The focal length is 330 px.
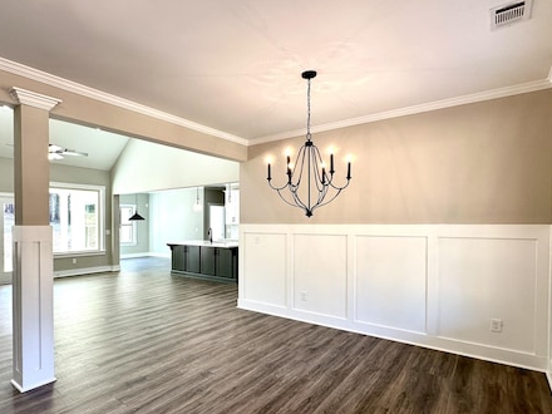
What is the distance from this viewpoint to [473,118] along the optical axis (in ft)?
12.7

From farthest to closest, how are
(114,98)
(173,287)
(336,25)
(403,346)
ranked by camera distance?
(173,287) → (403,346) → (114,98) → (336,25)

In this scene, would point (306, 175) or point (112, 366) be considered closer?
point (112, 366)

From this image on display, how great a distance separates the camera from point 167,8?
6.57 feet

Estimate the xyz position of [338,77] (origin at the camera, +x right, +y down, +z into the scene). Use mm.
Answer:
(524, -1161, 3174)

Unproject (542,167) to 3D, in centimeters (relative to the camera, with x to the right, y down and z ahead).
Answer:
(248, -35, 357)

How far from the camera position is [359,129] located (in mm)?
4497

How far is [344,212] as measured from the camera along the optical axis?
180 inches

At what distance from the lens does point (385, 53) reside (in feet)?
9.12

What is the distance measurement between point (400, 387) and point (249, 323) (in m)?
2.19

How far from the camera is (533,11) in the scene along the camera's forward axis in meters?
2.38

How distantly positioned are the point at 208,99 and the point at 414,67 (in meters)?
1.93

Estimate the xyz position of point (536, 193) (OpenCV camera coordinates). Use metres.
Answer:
(2.44, -0.10, 3.58)

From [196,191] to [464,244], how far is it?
9.69m

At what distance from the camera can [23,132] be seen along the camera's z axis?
99.3 inches

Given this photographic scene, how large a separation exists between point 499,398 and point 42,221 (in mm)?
4124

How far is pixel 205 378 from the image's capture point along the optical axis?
2.86 m

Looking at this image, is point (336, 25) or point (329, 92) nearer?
point (336, 25)

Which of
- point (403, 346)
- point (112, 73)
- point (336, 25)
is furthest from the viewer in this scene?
point (403, 346)

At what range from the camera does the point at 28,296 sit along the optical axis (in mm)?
2472

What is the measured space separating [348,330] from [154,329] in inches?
101

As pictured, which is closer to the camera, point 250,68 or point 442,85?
point 250,68

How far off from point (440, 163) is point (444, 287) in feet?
4.54
